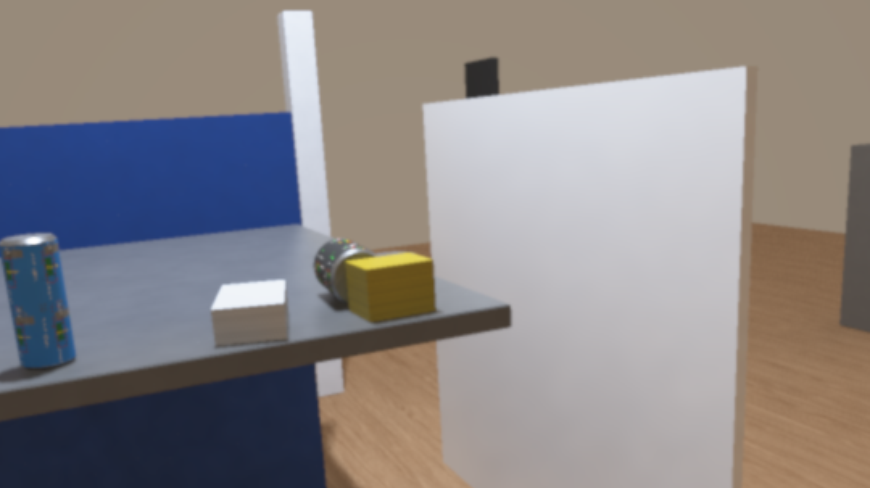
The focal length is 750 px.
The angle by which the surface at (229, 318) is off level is 90 deg.
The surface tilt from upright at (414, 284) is 0 deg.
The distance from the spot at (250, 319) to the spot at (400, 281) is 17.8 cm.
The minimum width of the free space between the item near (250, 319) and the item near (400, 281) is 7.5 cm.
